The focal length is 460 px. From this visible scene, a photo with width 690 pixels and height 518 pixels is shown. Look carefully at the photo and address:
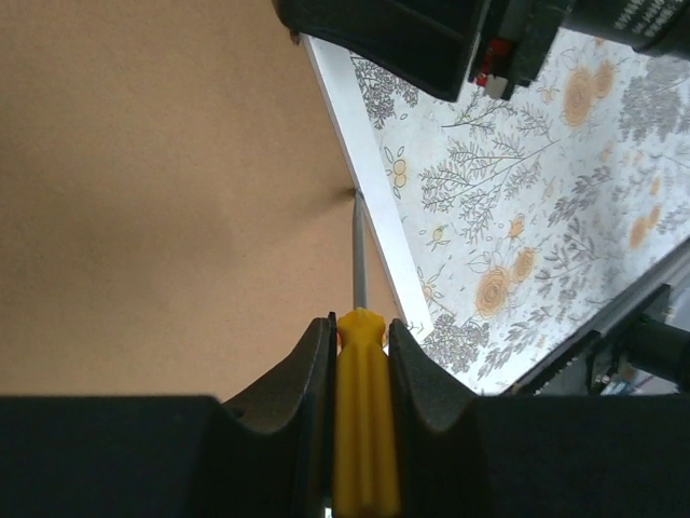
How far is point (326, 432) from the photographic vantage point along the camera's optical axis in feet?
0.281

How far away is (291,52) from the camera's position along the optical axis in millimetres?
216

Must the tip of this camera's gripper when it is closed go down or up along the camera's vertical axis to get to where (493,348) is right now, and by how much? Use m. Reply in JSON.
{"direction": "down", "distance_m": 0.054}

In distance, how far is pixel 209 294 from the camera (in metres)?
0.222

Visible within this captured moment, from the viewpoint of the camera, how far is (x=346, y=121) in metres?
0.243

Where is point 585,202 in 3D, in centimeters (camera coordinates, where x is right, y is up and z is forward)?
(22.2, 5.2, 41.4)

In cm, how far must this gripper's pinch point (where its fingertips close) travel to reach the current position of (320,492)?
7.3

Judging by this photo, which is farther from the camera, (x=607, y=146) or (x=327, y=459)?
(x=607, y=146)

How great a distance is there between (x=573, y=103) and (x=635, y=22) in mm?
247

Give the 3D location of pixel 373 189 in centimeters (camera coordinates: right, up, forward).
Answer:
(1.7, 4.0, 26.5)

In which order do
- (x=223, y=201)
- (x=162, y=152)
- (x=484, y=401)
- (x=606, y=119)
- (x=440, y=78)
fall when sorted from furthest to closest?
(x=606, y=119) > (x=223, y=201) > (x=162, y=152) > (x=440, y=78) > (x=484, y=401)

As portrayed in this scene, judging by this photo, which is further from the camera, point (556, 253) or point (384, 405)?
point (556, 253)

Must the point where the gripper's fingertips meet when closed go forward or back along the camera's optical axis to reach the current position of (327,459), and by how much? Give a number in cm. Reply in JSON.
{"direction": "back", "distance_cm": 6.1}

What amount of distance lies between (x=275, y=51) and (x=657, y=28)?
0.491 feet

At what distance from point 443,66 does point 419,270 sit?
159mm

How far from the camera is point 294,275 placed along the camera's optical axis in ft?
0.814

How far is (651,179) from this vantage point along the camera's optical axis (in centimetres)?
48.7

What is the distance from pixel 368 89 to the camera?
0.246 metres

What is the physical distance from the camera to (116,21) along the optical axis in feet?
0.567

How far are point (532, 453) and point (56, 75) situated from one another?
0.634 feet

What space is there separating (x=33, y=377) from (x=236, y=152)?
0.123 metres

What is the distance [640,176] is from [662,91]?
0.086m

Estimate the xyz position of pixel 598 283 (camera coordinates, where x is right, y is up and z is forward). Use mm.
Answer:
(269, -26, 474)

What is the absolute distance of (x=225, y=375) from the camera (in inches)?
9.36

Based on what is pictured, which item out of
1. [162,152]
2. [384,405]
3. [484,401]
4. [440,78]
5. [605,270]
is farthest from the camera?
[605,270]

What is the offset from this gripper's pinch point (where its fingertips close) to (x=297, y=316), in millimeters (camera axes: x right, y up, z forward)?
(-32, -11, 106)
